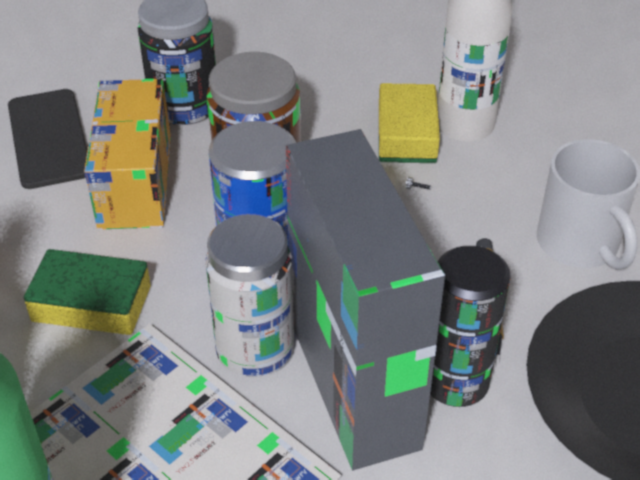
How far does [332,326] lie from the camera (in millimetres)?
718

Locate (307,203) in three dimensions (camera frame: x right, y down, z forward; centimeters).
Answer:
(-0.9, -2.5, 70.5)

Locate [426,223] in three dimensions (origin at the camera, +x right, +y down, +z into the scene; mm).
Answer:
(98, -15, 953)

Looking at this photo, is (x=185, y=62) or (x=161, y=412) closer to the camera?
(x=161, y=412)

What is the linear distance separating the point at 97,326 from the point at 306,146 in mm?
257

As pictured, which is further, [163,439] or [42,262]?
[42,262]

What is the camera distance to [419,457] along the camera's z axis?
2.549ft

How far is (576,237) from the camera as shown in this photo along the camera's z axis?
89.0 centimetres

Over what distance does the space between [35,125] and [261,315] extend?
15.79 inches

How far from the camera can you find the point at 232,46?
1151mm

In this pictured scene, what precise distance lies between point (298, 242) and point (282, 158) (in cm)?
11.2

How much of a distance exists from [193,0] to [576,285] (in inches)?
17.72

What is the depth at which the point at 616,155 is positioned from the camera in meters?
0.901

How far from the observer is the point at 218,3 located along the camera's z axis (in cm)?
121.2

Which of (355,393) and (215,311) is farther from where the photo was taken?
(215,311)

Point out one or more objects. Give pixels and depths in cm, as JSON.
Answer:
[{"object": "box", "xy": [362, 296], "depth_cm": 63.0}]

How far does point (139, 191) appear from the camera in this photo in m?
0.916

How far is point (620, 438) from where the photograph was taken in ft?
2.572
